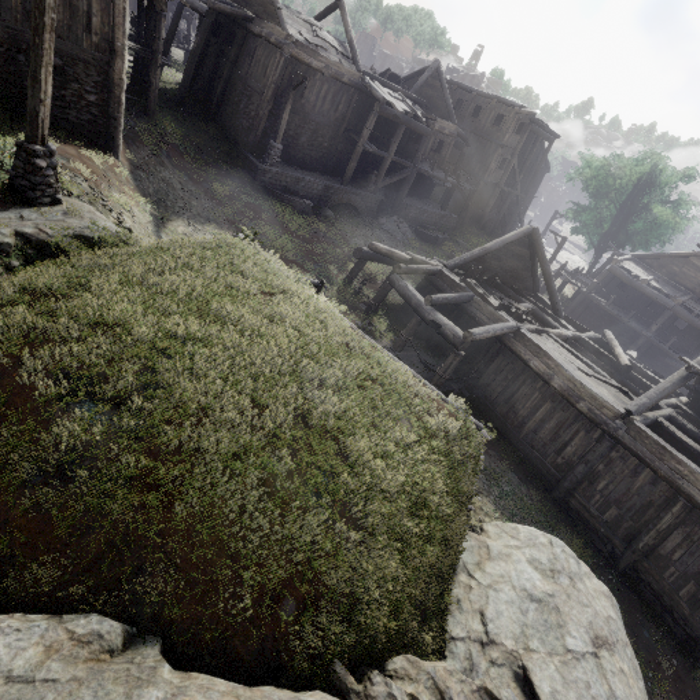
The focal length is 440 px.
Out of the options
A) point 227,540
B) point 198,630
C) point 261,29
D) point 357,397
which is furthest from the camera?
point 261,29

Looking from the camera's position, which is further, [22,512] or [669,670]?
[669,670]

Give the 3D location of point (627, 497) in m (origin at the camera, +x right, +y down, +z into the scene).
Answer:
(8.29, 4.34, 12.93)

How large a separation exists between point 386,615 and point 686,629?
1062 centimetres

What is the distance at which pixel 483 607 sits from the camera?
907cm

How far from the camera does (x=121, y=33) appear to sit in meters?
13.8

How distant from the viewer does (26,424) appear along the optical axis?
6049 millimetres

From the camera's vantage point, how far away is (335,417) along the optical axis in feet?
24.7

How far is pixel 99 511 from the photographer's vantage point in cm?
567

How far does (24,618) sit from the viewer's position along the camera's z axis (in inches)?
191

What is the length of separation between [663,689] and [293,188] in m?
23.3

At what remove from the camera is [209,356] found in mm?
7496

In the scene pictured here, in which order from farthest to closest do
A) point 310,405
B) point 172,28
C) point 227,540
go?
point 172,28, point 310,405, point 227,540

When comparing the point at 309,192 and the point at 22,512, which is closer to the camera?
the point at 22,512

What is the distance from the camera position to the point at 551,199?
2858 inches

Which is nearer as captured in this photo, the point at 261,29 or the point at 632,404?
the point at 632,404

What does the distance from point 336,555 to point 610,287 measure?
31.1 metres

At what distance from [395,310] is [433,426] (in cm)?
1210

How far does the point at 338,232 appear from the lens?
2384cm

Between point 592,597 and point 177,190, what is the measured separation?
19.7 meters

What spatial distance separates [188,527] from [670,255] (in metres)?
33.0

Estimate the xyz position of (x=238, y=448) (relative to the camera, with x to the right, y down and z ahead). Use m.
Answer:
(-1.60, 1.39, 6.60)

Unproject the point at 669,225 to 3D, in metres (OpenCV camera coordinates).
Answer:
(29.05, -11.35, 37.53)
